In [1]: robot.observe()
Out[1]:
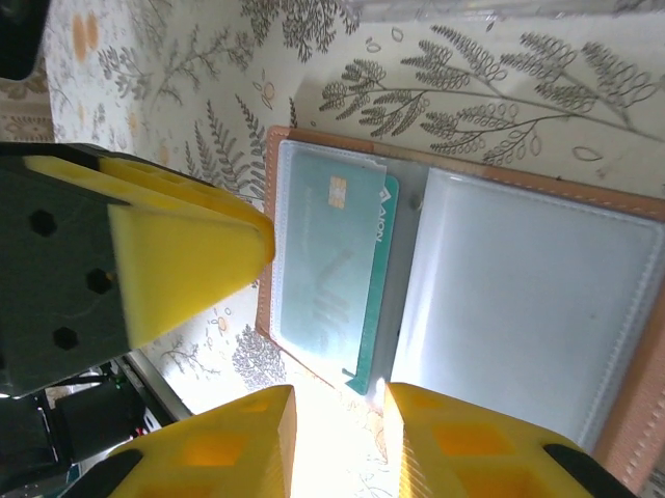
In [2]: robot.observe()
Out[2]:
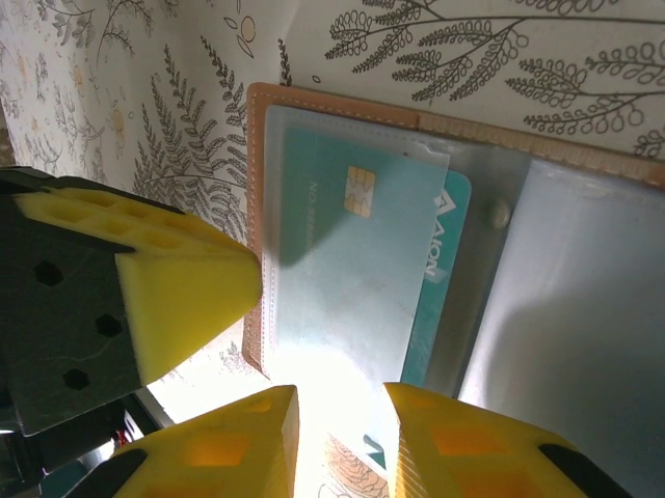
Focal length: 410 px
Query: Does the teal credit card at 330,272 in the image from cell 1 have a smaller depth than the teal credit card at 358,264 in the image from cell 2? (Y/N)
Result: N.
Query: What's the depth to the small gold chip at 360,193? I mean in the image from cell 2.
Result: Roughly 9.4 centimeters.
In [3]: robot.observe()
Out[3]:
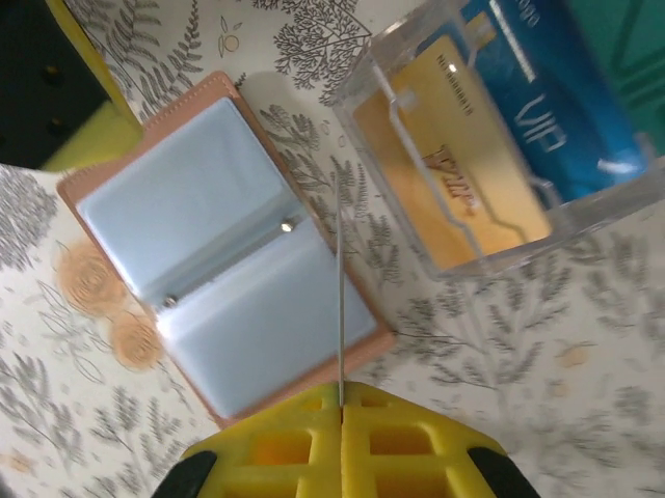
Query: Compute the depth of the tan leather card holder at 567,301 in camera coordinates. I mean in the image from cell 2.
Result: Roughly 7.2 centimeters.
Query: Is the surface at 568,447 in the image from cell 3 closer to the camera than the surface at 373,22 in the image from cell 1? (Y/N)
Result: N.
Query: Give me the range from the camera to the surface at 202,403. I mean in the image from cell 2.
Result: Roughly 23.3 centimeters.
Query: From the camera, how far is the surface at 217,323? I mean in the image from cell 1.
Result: Roughly 26.1 centimeters.
